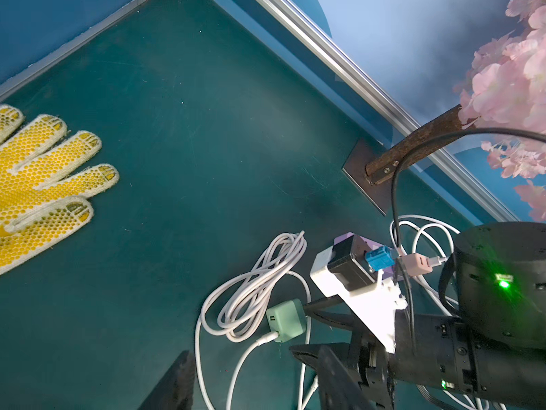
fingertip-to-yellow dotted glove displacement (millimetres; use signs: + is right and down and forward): -231, -6, 134
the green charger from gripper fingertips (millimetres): 203
